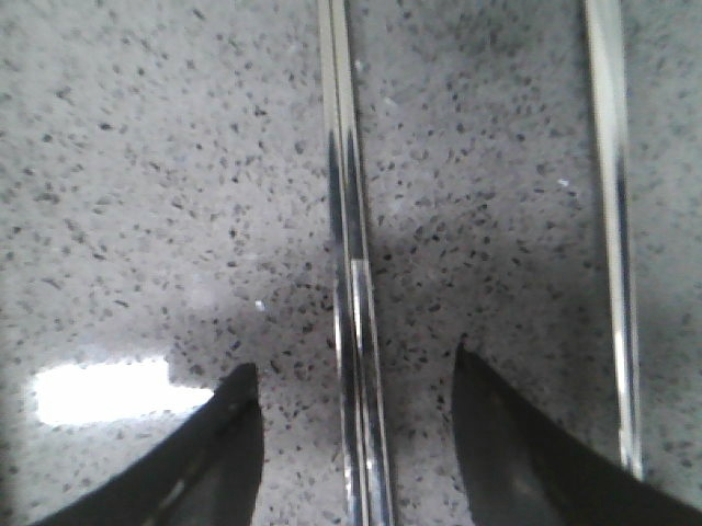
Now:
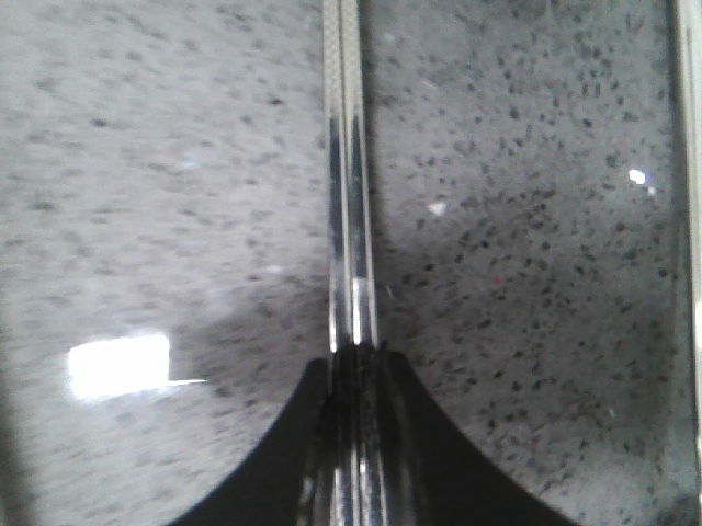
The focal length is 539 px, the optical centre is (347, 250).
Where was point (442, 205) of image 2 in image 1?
[400, 203]
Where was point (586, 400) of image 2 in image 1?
[523, 377]
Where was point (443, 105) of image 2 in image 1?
[402, 120]
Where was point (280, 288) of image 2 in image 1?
[256, 274]
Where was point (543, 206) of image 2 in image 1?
[485, 206]
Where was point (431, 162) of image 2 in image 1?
[391, 167]
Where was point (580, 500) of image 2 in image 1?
hidden
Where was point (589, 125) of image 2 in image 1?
[522, 139]
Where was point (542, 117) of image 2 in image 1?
[483, 132]
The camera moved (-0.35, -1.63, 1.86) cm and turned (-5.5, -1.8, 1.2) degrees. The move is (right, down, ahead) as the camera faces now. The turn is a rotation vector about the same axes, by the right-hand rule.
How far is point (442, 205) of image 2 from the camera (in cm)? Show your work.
Same point in image 1: (400, 203)
Lens distortion: small
With the camera's turn undone = (400, 203) rotated by (5.5, 1.8, -1.2) degrees = (416, 149)
Shift in y = 149 - 205 = -56 px
Pixels from centre = 149 - 250 = -101 px
Depth = (focal length * move down - pixels from centre * move ahead) / shift = (539 * (-1.63) - (-101) * 1.86) / (-56) = (-878.57 - (-187.86)) / (-56) = -690.71 / (-56) = 12.3 cm
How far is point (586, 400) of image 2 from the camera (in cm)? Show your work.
Same point in image 1: (523, 377)
Lens distortion: small
With the camera's turn undone = (523, 377) rotated by (5.5, 1.8, -1.2) degrees = (541, 321)
Shift in y = 321 - 400 = -79 px
Pixels from centre = 321 - 250 = 71 px
Depth = (focal length * move down - pixels from centre * move ahead) / shift = (539 * (-1.63) - 71 * 1.86) / (-79) = (-878.57 - 132.06) / (-79) = -1010.63 / (-79) = 12.8 cm
